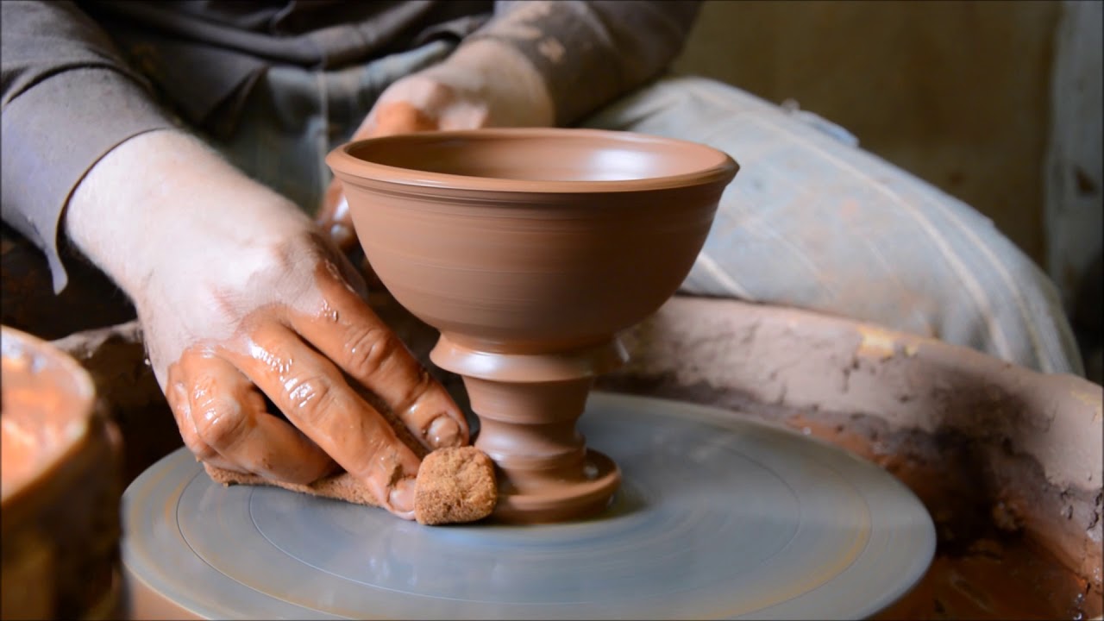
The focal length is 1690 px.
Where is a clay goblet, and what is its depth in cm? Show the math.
Pixel: (531, 274)
Edge pixels: (511, 132), (567, 516)
Size in pixels = sqrt((567 - 511)**2 + (516 - 132)**2) = 388 px
Real size ~ 13.8 cm
Depth = focal length * real size / size in pixels = 1690 * 13.8 / 388 = 60.1 cm
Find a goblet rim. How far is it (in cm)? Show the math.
Pixel: (528, 187)
Edge pixels: (326, 160), (737, 164)
Size in pixels = sqrt((737 - 326)**2 + (164 - 160)**2) = 411 px
Real size ~ 14.2 cm
Depth = focal length * real size / size in pixels = 1690 * 14.2 / 411 = 58.4 cm
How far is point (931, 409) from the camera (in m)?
0.763
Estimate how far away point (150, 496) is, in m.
0.643
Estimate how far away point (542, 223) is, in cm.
57.0
